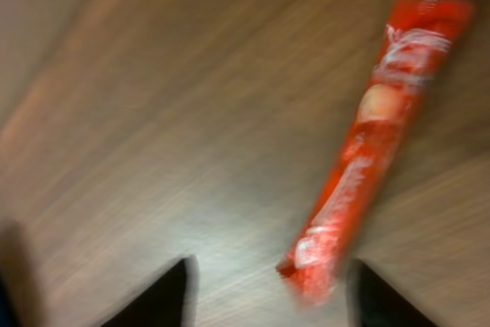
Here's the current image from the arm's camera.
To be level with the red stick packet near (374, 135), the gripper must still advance 7.3 centimetres.
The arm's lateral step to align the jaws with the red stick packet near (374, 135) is 4.9 centimetres right.
